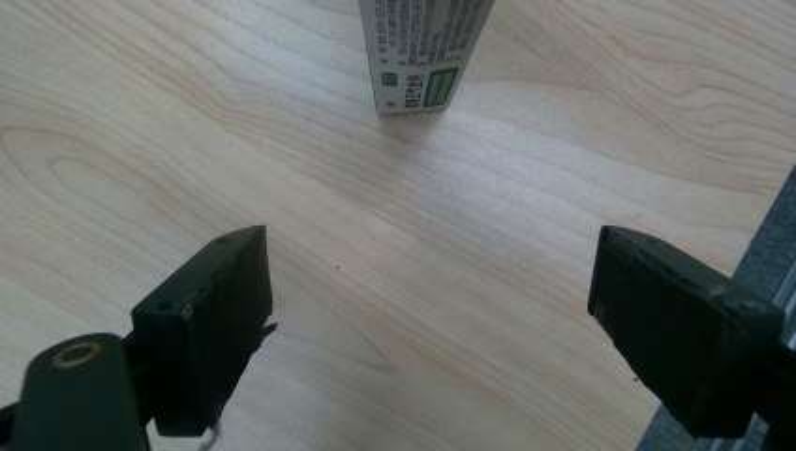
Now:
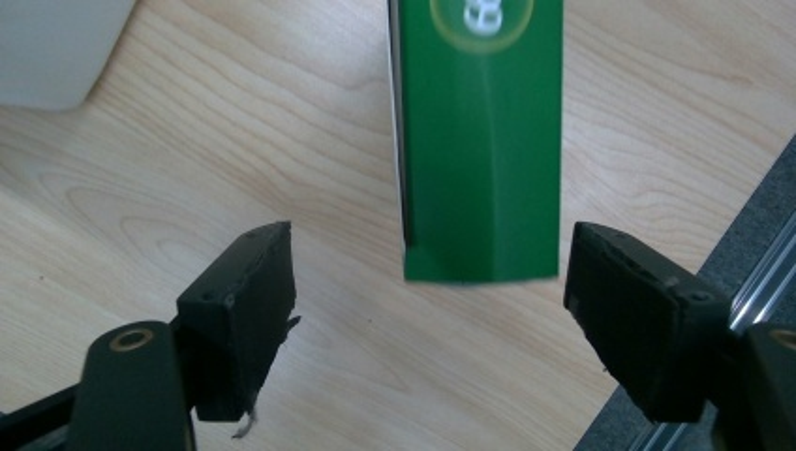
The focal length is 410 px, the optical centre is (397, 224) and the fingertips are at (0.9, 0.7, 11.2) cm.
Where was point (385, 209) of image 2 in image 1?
[359, 113]
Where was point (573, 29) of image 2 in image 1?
out of view
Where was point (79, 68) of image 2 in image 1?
out of view
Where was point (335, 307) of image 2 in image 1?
[288, 248]
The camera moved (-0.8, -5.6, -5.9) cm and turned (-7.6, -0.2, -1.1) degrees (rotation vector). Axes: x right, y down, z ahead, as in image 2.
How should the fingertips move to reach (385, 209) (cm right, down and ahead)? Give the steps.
Same point in image 1: (359, 113)
Lens distortion: small
Without the rotation = (359, 113) rotated by (7.6, 0.2, 1.1) degrees = (361, 51)
Parallax in y = 51 - 209 = -158 px
Pixels from centre = 51 - 224 = -173 px
Depth = (focal length × move down - pixels from centre × move ahead) / parallax = (410 × (-5.6) - (-173) × (-5.9)) / (-158) = (-2296 - 1020.7) / (-158) = -3316.7 / (-158) = 21.0 cm
Right of the camera = (x - centre x) × depth / focal length = (385 - 397) × 21.0 / 410 = -0.6 cm
Down from the camera = (y - centre y) × depth / focal length = (209 - 224) × 21.0 / 410 = -0.8 cm
From the fingertips = (right, down, depth) - fingertips = (-0.6, -0.8, 21.0) - (0.9, 0.7, 11.2) = (-1.5, -1.5, 9.8) cm
Between the fingers? no
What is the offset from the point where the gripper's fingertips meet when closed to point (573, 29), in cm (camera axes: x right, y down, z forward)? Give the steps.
Same point in image 1: out of view, so can't triangulate
Depth by eye ≈ 20.0 cm
Right of the camera ≈ 8.7 cm
Down from the camera ≈ -9.7 cm
From the fingertips = (right, down, depth) - fingertips = (8.7, -9.7, 20.0) - (0.9, 0.7, 11.2) = (7.8, -10.4, 8.8) cm
Between the fingers? no
